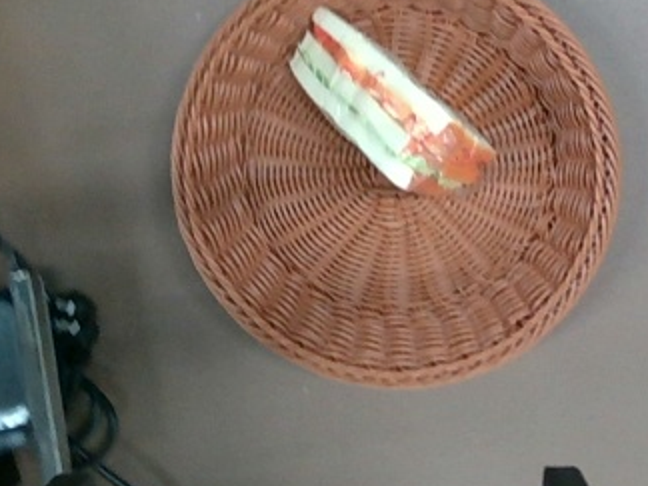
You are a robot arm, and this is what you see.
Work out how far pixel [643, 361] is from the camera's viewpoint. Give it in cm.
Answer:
56.6 centimeters
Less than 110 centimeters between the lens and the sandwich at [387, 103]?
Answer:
Yes
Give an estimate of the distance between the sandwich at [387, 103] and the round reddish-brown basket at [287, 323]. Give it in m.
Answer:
0.168 meters
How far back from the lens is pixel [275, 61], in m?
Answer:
0.519 meters
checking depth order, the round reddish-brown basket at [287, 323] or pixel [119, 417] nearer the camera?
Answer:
The round reddish-brown basket at [287, 323]
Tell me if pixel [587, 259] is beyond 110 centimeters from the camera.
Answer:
No
